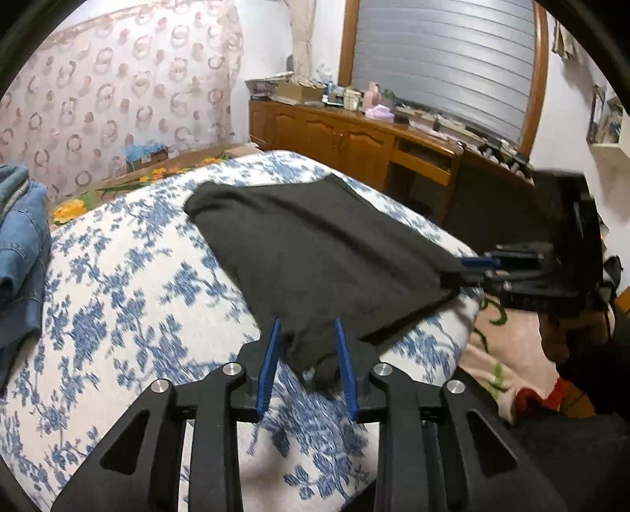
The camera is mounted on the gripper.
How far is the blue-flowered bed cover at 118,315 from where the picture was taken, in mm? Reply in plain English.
161mm, roughly.
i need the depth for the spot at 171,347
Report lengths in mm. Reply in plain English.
Around 152mm.
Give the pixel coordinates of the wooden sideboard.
354,145
